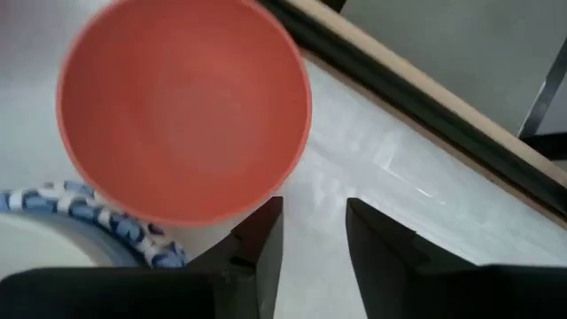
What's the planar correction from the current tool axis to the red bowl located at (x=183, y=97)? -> 3.7 in left, then 0.9 in up.
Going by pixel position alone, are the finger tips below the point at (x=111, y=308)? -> No.
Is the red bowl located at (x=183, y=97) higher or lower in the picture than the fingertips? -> Higher.
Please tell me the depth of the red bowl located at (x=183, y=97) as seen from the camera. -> 9.1 in.
